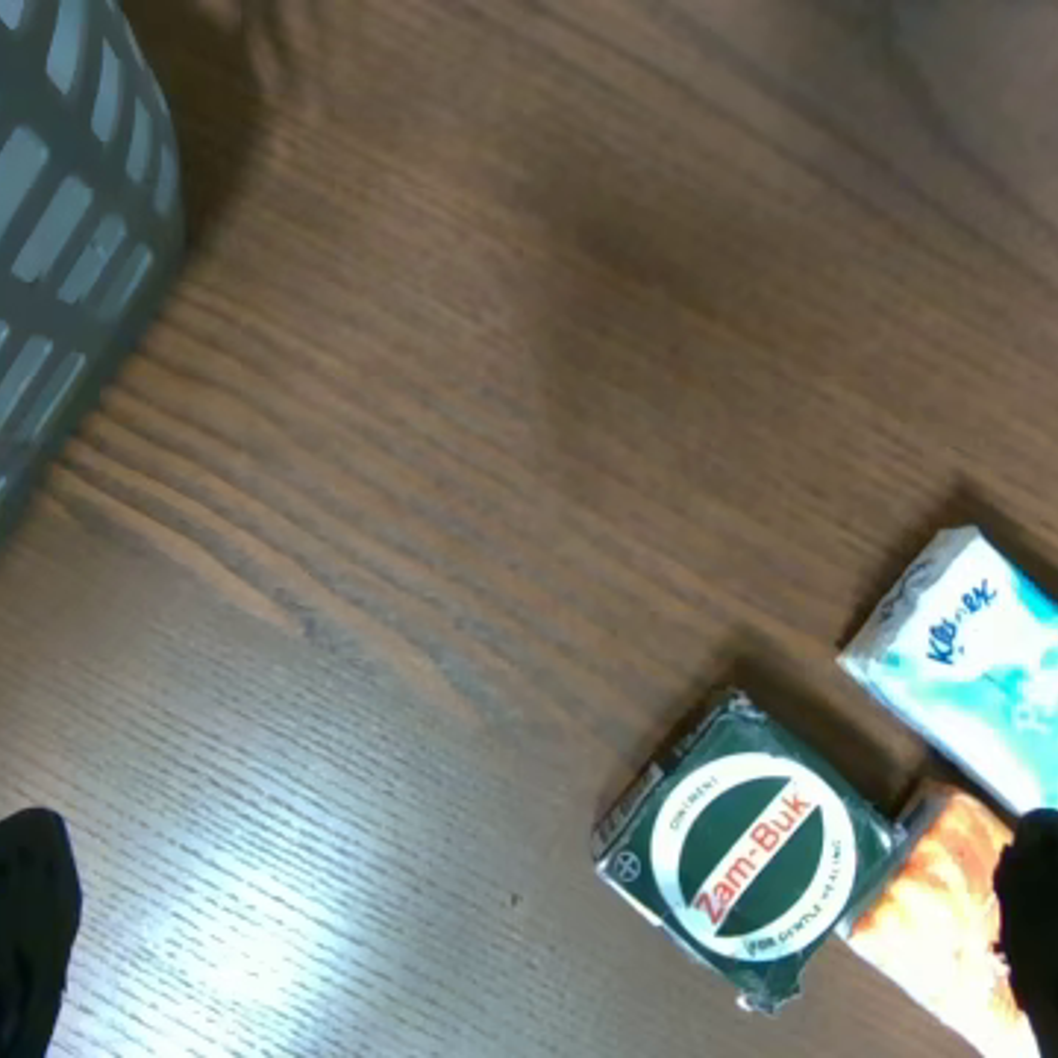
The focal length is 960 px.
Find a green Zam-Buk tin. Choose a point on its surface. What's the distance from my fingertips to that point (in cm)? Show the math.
Where the fingertips would meet: pixel (520, 869), depth ≈ 9.5 cm
Green Zam-Buk tin: pixel (742, 841), depth ≈ 26.1 cm
Ahead = object depth - fingertip depth = 26.1 - 9.5 = 16.6 cm
Right of the fingertips ≈ 5.9 cm
Down from the fingertips ≈ 5.1 cm
Total distance = sqrt(ahead^2 + right^2 + down^2) = sqrt(16.6^2 + 5.9^2 + 5.1^2) = 18.3 cm
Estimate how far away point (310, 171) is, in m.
0.289
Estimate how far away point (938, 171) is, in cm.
29.2
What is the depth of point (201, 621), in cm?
28.4
